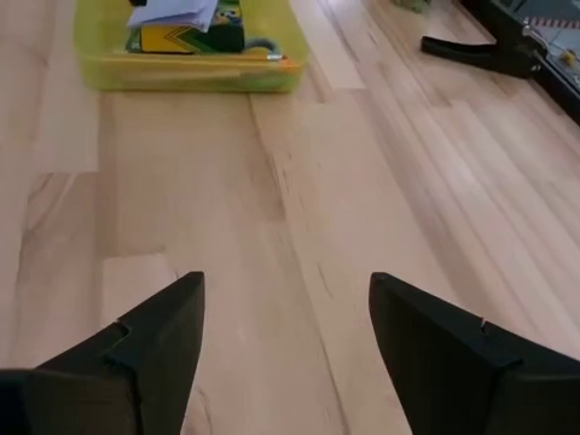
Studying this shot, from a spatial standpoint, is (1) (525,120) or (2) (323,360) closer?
(2) (323,360)

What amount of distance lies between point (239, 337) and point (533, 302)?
0.232 metres

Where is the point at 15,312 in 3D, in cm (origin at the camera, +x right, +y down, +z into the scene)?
(-16.2, 5.6, 21.5)

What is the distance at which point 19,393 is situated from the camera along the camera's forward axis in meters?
0.032

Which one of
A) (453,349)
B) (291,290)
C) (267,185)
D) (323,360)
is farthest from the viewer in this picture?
(267,185)

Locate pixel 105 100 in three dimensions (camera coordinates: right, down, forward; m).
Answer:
(-0.163, -0.103, 0.334)

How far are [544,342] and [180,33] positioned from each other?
39.8 centimetres

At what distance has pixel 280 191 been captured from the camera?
1.047 feet

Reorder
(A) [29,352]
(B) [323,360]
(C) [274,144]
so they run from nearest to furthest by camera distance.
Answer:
(A) [29,352] < (B) [323,360] < (C) [274,144]

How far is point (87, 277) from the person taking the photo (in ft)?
0.782

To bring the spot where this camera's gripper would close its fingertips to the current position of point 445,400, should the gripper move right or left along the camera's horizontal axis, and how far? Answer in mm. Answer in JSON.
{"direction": "right", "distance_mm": 28}

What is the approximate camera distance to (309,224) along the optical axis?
30.7 cm

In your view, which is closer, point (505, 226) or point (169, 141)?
point (169, 141)

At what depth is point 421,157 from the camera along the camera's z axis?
1.271 ft

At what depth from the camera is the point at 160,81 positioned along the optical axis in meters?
0.347

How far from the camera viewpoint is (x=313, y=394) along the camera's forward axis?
23.3 cm

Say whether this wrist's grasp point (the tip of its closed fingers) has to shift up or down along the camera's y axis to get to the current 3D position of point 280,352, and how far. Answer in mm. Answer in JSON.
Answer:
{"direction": "down", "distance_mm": 64}

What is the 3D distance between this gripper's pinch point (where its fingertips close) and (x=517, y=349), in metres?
0.056

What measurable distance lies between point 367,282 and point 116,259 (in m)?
0.176

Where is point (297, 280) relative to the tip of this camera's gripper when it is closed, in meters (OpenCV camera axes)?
(0.004, 0.025, 0.165)

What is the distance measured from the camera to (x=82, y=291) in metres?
0.232

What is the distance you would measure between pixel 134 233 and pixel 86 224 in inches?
1.34

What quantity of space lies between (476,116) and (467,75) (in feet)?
0.271

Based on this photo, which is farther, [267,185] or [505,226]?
[505,226]

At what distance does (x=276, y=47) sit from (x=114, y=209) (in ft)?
0.808

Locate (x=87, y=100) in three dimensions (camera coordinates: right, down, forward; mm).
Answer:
(-178, -102, 329)

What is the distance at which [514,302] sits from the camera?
0.313m
